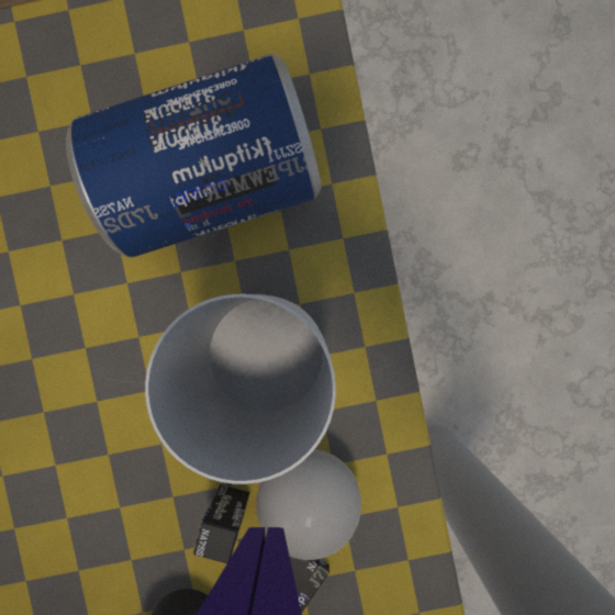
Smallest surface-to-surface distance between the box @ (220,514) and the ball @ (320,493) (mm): 7 millimetres
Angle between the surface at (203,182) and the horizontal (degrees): 33 degrees
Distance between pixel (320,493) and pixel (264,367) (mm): 79 millimetres
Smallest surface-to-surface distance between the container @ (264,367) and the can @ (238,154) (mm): 38 millimetres
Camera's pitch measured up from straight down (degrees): 2 degrees
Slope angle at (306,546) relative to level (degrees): 27 degrees
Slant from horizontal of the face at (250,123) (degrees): 4 degrees
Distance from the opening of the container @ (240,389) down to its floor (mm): 114 millimetres
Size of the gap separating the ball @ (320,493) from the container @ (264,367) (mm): 19 millimetres
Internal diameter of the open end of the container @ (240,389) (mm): 69 millimetres
